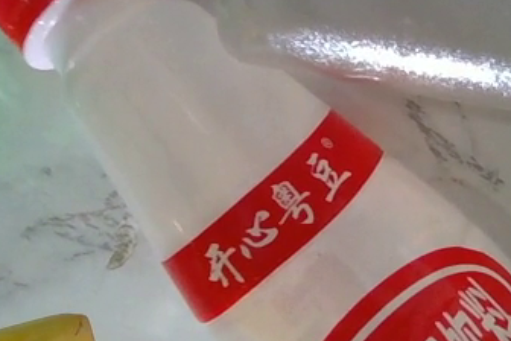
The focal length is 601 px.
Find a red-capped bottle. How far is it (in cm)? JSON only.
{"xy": [309, 252], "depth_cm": 9.4}
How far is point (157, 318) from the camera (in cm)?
14.5
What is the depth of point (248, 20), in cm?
13.3
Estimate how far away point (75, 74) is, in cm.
10.7
